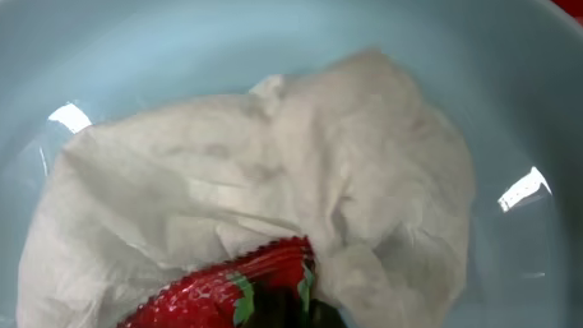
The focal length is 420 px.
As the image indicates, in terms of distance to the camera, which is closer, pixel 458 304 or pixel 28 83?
pixel 28 83

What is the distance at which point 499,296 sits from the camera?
4.14 inches

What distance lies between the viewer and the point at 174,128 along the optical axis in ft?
0.301

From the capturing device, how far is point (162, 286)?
0.094 metres

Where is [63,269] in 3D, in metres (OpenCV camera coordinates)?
(-0.050, 0.023, 0.091)

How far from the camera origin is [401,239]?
9.5cm

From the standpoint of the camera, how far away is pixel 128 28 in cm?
8.2

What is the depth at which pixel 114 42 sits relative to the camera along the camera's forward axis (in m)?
0.084

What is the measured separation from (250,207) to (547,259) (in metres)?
0.076

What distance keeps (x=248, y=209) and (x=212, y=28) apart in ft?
0.131

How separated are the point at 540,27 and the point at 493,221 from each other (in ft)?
0.154

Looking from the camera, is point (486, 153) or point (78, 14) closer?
point (78, 14)

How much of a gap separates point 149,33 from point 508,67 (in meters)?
0.075

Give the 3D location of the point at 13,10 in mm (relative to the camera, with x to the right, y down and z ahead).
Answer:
(-46, -26, 69)

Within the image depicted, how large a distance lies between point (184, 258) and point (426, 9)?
0.074 m

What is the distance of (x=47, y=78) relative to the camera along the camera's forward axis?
0.084 meters

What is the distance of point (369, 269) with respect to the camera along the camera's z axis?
0.093 m

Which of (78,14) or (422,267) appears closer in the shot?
(78,14)

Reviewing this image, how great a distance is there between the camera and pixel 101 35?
82mm

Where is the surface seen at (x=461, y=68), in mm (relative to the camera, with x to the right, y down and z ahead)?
(38, -21, 90)
